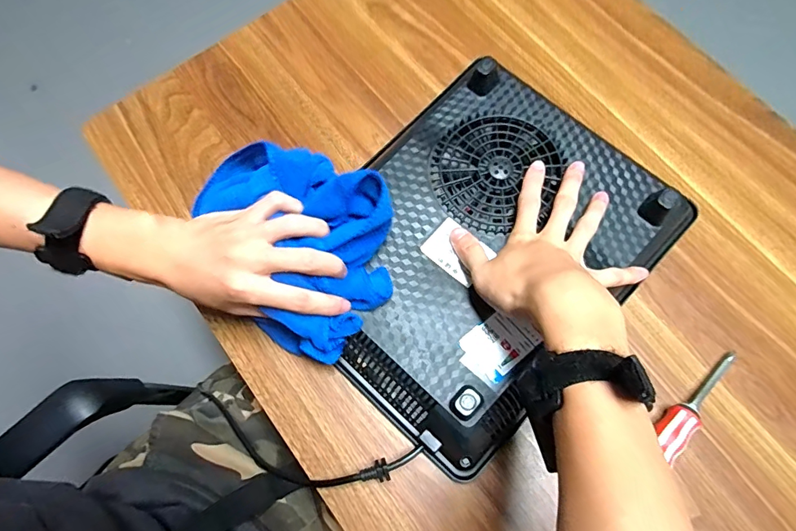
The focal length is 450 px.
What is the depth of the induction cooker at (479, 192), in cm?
40.7
